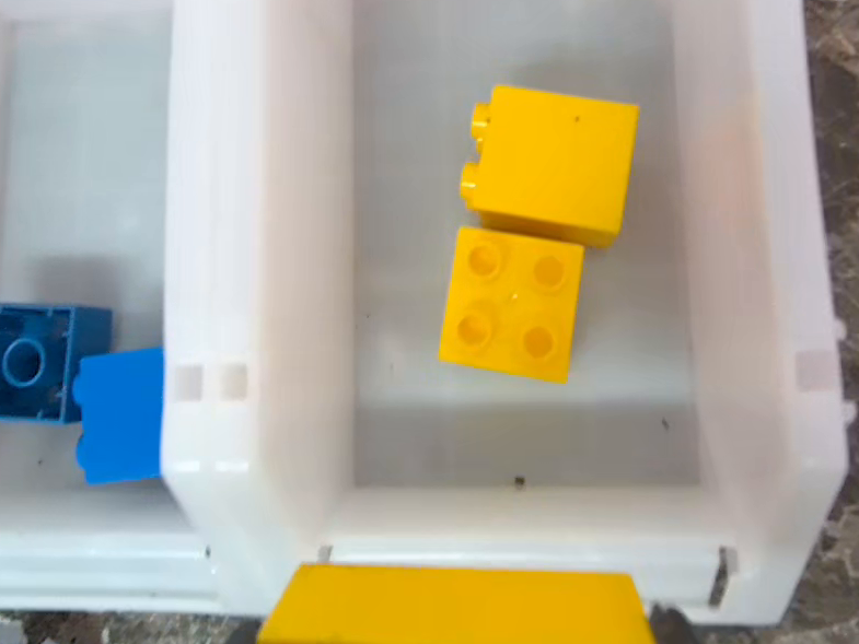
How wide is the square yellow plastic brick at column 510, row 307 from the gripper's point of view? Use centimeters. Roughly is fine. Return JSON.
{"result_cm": 3}
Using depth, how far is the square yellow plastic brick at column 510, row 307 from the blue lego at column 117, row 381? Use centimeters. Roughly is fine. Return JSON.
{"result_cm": 11}
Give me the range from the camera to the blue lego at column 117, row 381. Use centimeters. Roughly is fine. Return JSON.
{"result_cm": 20}
